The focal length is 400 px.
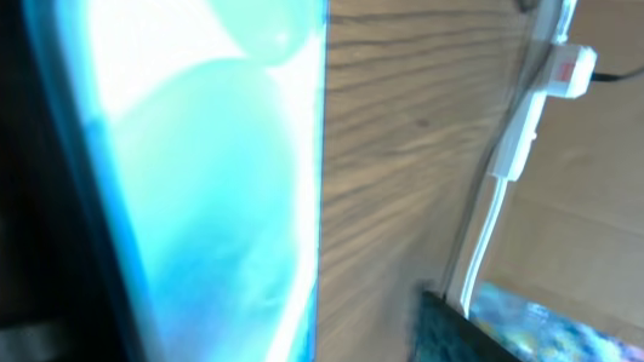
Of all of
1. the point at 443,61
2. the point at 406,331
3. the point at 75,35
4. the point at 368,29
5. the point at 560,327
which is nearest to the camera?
the point at 75,35

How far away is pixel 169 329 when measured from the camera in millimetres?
61

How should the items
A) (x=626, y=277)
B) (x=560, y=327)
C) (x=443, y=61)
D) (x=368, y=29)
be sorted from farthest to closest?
(x=560, y=327) → (x=626, y=277) → (x=443, y=61) → (x=368, y=29)

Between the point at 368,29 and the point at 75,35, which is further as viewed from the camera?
the point at 368,29

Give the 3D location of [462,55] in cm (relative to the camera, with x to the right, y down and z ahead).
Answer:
(8.1, -7.3, 22.9)

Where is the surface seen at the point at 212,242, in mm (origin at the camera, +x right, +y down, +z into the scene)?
(-18, 10, 65)

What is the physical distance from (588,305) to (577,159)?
305 mm

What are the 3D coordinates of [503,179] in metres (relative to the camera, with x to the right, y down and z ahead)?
(0.214, -0.002, 0.474)

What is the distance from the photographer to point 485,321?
0.961m

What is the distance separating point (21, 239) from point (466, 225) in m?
0.419

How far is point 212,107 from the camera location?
60 millimetres

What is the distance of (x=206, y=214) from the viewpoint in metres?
0.062

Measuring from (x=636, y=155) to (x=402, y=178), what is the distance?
0.734 metres

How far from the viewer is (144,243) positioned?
0.182ft

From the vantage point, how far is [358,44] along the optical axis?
128 millimetres

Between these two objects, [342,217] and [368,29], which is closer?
[368,29]

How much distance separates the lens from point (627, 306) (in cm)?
78.9

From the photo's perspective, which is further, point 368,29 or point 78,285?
point 368,29

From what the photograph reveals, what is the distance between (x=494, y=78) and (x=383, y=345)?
223 millimetres

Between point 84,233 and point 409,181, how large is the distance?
173 mm

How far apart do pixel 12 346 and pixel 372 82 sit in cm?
12.5

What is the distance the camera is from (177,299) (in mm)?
61

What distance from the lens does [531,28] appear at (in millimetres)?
389
